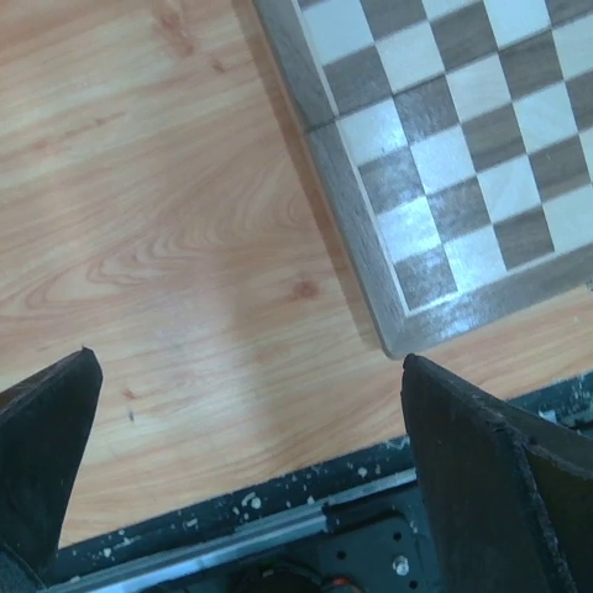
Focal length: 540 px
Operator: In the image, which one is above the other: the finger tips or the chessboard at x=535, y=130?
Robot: the chessboard at x=535, y=130
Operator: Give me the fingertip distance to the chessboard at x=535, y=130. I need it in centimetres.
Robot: 24.5 cm
